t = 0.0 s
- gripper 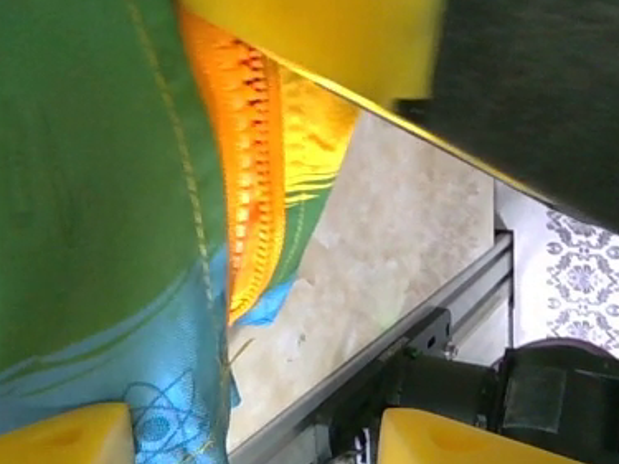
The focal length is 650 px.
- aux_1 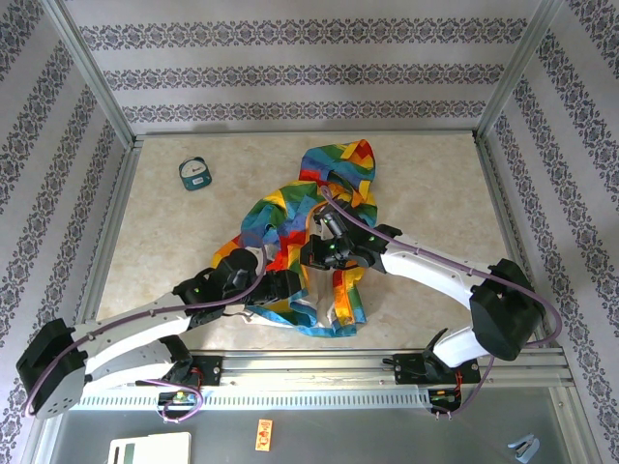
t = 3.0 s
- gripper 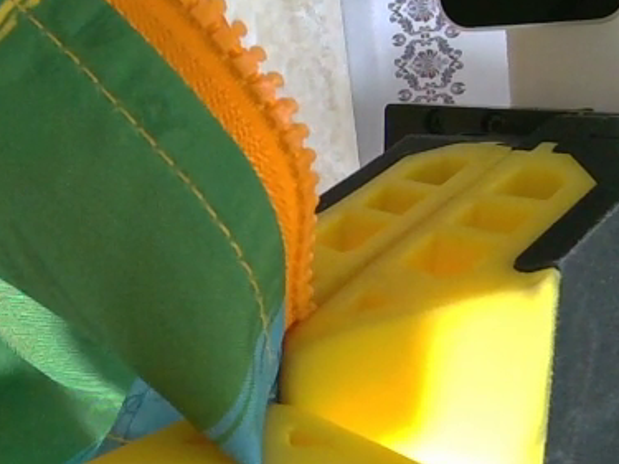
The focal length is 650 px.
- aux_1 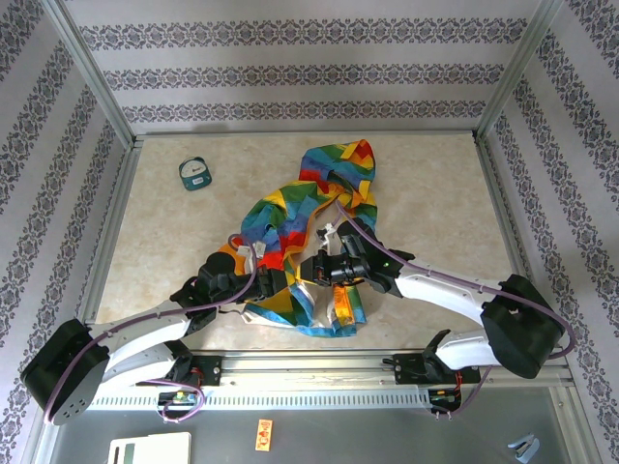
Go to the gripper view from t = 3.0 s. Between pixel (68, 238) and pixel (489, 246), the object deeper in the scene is pixel (489, 246).
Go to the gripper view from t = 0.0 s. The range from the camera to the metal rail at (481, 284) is 62.9 centimetres.
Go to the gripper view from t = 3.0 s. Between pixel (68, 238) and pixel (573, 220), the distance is 7.3 centimetres.
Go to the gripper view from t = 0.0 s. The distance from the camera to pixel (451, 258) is 55.3 centimetres.
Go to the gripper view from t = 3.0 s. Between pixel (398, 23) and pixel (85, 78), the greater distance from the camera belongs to pixel (398, 23).
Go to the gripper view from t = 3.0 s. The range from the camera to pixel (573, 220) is 10.0 centimetres.
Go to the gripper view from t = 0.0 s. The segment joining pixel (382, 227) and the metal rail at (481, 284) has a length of 23.2 centimetres.
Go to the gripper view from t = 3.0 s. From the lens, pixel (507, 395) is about 9.5 centimetres away.
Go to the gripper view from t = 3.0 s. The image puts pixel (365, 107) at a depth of 72.2 centimetres.
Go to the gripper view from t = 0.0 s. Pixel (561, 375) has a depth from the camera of 37.7 centimetres.
